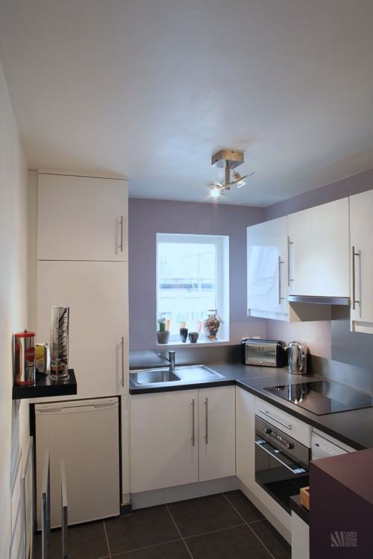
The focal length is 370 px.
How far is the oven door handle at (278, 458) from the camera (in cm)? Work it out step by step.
Opposite edges: (255, 465), (307, 465)
Actual size: about 32.2 cm
Size in pixels = 307 - 255 = 52 px
Distance from the camera = focal length * actual size / size in pixels = 370 * 32.2 / 52 = 229.1 cm
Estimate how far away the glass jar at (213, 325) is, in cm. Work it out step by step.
Opposite edges: (217, 310), (207, 338)
Actual size: about 27.4 cm
Size in pixels = sqrt((217 - 207)^2 + (338 - 310)^2) = 30 px
Distance from the camera = focal length * actual size / size in pixels = 370 * 27.4 / 30 = 337.9 cm
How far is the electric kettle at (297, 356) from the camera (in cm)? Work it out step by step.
Opposite edges: (297, 341), (297, 375)
Actual size: about 26.9 cm
Size in pixels = 375 - 341 = 34 px
Distance from the camera = focal length * actual size / size in pixels = 370 * 26.9 / 34 = 292.7 cm
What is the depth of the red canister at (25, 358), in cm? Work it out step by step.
Opposite edges: (24, 330), (24, 385)
Actual size: about 22.6 cm
Size in pixels = 385 - 330 = 55 px
Distance from the camera = focal length * actual size / size in pixels = 370 * 22.6 / 55 = 152.0 cm
